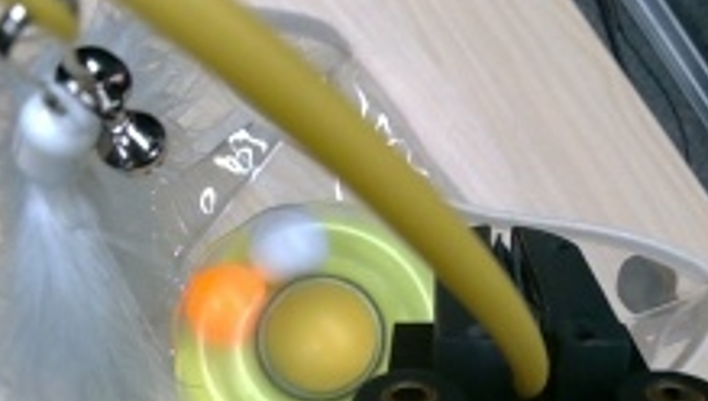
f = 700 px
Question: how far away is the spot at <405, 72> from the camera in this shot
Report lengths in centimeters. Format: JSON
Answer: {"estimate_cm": 46}

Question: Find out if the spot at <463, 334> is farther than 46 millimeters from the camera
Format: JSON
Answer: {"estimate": true}

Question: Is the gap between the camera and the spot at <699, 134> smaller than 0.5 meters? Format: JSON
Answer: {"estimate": false}

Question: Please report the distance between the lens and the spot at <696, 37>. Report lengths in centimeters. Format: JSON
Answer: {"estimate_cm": 129}

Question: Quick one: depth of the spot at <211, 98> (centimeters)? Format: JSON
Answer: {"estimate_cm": 43}

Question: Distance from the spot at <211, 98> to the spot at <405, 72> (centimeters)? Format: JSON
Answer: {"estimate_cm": 12}

